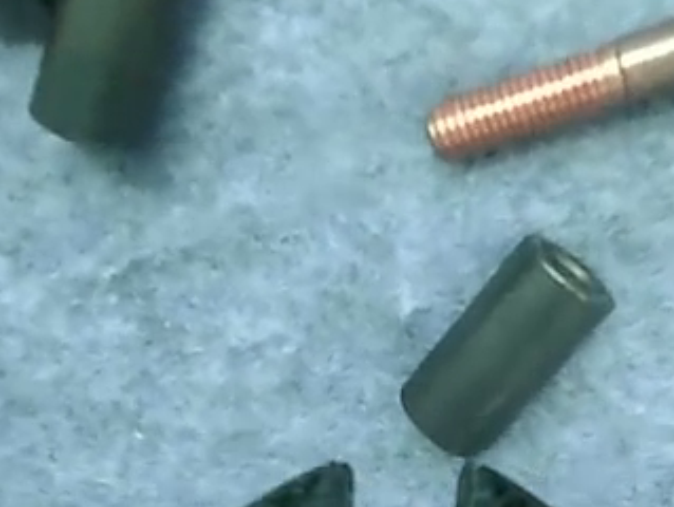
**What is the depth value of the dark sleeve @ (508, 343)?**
approx. 5.6 in

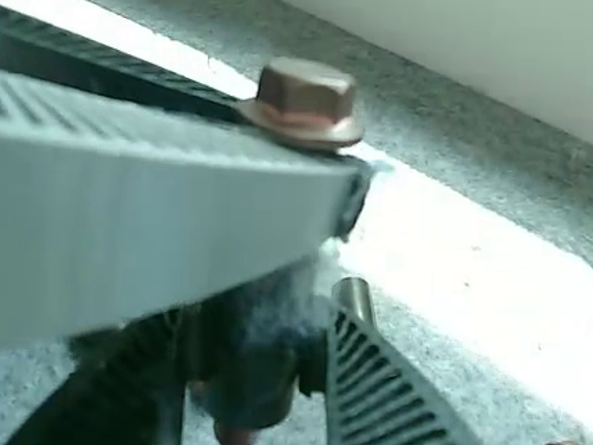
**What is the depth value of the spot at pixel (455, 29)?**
approx. 18.6 in

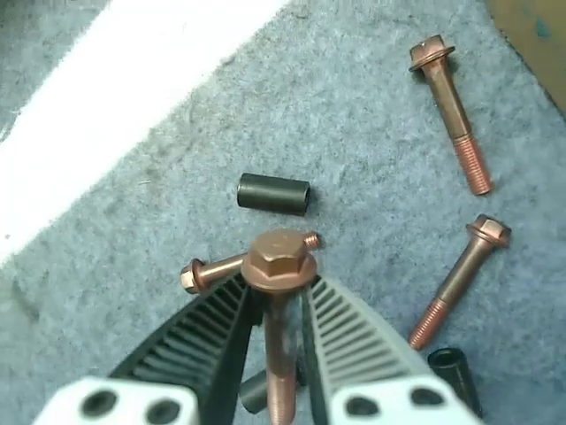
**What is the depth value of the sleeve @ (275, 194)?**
approx. 7.7 in

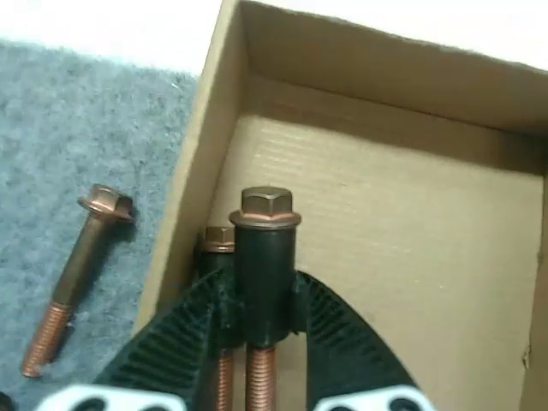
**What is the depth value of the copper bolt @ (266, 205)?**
approx. 4.4 in

